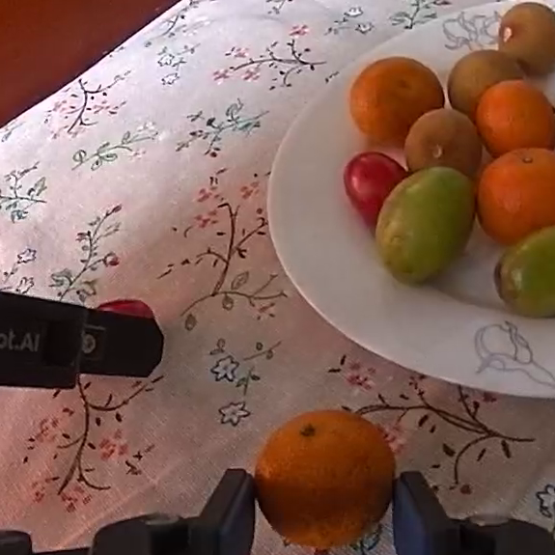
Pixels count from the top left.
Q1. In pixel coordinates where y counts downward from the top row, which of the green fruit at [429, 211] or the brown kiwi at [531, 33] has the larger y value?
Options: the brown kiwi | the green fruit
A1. the green fruit

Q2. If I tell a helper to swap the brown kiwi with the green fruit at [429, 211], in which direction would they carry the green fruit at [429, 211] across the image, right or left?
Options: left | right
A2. right

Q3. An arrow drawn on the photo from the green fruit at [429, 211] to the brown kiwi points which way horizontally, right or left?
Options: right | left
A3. right

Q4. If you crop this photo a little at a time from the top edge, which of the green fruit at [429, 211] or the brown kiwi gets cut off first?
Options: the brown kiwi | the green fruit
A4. the brown kiwi

